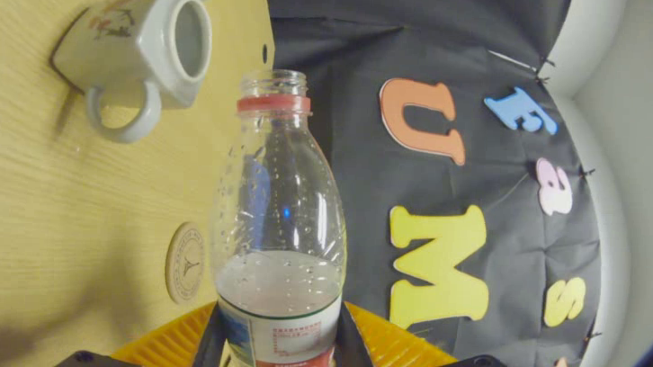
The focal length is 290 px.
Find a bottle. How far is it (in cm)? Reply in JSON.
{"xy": [278, 219], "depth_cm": 10.3}
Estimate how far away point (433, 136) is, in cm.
80.3
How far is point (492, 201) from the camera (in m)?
0.724
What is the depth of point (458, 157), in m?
0.780
